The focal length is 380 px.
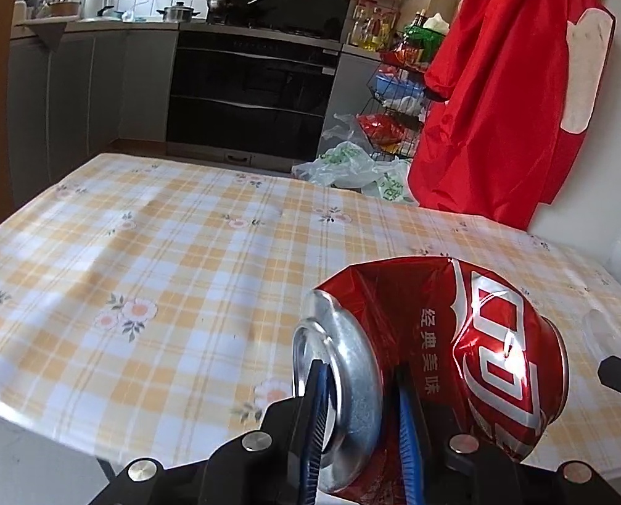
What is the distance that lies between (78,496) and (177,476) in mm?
783

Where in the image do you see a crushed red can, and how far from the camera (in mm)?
[460, 350], 123 mm

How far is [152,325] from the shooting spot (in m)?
0.354

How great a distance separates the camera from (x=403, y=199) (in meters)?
1.252

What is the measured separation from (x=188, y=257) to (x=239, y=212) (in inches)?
5.85

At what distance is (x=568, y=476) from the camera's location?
0.175 feet

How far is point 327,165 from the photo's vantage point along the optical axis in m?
1.421

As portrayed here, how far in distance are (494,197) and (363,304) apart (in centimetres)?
73.6

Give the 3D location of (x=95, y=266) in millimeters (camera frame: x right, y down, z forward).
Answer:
(-263, 13, 409)

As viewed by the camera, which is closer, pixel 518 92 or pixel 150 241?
pixel 150 241

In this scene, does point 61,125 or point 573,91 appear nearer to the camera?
point 573,91

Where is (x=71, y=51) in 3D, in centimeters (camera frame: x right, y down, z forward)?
(-108.4, -88.7, 126.1)

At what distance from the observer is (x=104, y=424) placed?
25.0 centimetres

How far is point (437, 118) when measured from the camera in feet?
2.971

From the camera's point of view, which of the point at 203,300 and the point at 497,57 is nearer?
the point at 203,300

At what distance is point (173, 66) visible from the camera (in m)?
1.853

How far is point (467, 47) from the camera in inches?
27.05

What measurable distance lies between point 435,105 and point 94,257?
2.923ft
